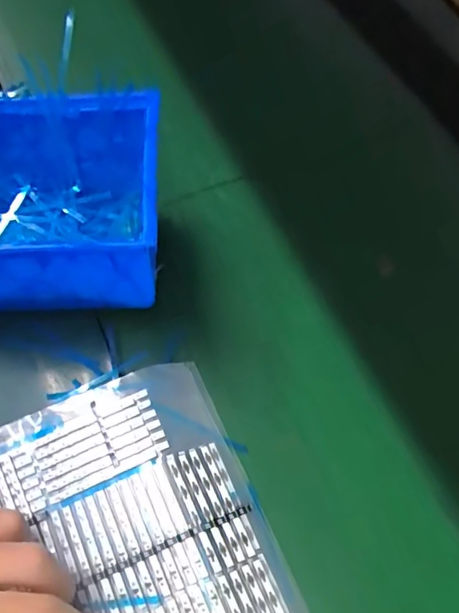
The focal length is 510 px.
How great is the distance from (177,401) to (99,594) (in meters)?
0.108

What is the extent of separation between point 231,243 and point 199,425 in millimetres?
132

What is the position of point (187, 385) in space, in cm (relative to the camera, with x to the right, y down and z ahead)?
(-2.5, 4.7, 29.4)

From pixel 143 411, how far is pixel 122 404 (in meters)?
0.013

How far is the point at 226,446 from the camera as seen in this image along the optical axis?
0.910 ft

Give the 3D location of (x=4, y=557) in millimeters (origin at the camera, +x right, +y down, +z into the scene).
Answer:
(-97, 108, 198)

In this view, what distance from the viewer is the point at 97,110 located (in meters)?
0.301

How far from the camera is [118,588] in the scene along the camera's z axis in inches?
8.86

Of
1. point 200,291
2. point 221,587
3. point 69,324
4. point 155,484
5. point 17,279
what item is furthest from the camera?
point 200,291

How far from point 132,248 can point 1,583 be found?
161 mm

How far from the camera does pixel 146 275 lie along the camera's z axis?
0.275m

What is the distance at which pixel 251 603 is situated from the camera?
22.3 centimetres

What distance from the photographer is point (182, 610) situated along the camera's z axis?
220mm

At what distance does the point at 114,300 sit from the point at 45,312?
4.6 centimetres

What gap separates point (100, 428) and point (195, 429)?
5.2cm

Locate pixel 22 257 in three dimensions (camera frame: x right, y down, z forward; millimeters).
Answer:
(-104, -24, 251)

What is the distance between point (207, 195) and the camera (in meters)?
0.378

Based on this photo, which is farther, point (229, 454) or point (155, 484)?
point (229, 454)

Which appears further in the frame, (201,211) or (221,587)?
(201,211)

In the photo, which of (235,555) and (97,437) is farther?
(97,437)

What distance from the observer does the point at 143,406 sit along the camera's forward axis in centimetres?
27.4

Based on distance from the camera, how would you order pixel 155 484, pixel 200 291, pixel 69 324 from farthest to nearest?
pixel 200 291, pixel 69 324, pixel 155 484

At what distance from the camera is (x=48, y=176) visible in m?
0.323
